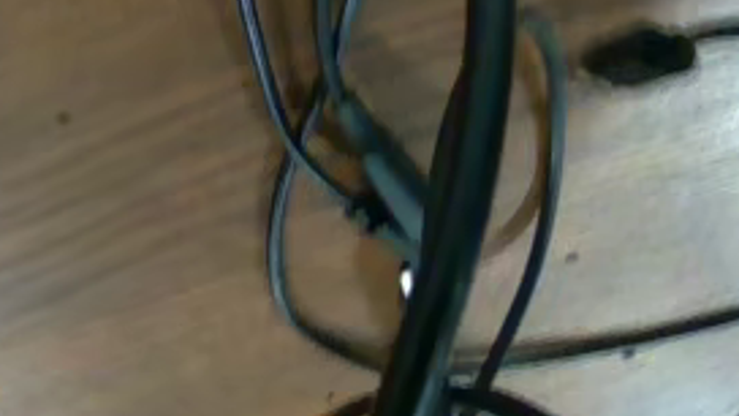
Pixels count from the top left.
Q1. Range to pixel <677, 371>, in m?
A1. 0.261 m, roughly.

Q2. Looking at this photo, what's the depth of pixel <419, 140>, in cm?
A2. About 21.4 cm from the camera.

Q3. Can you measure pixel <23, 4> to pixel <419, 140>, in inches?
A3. Straight line: 3.7 in.

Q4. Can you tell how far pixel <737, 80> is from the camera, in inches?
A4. Around 8.9 in.

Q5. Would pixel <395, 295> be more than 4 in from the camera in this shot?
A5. Yes

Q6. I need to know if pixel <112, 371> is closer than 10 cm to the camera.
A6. No

